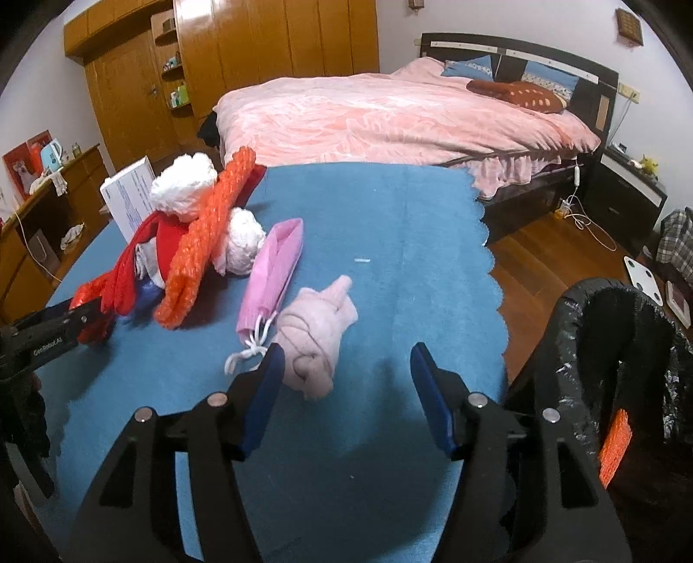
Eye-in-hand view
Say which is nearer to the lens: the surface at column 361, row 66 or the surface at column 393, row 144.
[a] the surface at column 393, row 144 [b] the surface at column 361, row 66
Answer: a
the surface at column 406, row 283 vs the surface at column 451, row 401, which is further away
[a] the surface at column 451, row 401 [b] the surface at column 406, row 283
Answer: b
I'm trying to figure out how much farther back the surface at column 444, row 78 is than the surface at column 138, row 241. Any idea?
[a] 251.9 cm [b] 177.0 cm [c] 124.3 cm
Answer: c
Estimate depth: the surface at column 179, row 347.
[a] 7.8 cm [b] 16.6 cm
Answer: b
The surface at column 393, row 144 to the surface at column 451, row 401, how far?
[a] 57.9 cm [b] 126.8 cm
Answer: a
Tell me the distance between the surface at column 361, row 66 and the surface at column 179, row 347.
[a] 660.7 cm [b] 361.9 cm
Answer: b
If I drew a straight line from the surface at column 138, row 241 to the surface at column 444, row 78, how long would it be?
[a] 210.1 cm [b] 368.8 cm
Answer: a
